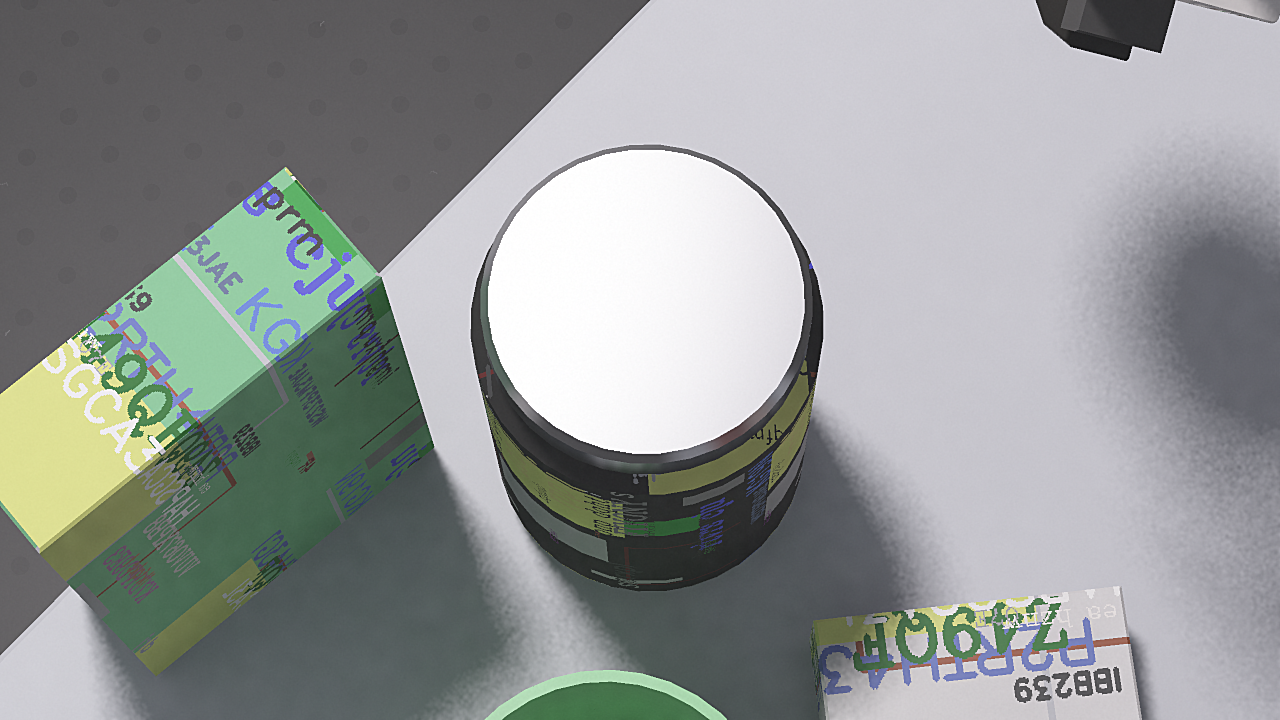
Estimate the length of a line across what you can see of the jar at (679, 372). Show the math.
Real span ~ 8.4 cm
Edge pixels: (471, 338), (813, 394)
Span in pixels = sqrt((813 - 471)**2 + (394 - 338)**2) = 347 px
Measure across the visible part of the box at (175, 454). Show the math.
Real span ~ 10.0 cm
Edge pixels: (47, 560), (383, 284)
Span in pixels = sqrt((383 - 47)**2 + (560 - 284)**2) = 435 px
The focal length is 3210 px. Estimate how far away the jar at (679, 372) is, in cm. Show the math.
Distance = focal length * real span / span in pixels = 3210 * 8.4 / 347 = 77.7 cm
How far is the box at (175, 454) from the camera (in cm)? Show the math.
Distance = focal length * real span / span in pixels = 3210 * 10.0 / 435 = 73.8 cm
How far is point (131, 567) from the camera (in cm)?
78.6
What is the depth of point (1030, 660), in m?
0.86
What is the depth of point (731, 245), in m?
0.77
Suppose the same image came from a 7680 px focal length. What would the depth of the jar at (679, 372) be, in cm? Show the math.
Distance = focal length * real span / span in pixels = 7680 * 8.4 / 347 = 185.9 cm
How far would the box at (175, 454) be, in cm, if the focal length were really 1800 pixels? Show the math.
Distance = focal length * real span / span in pixels = 1800 * 10.0 / 435 = 41.4 cm
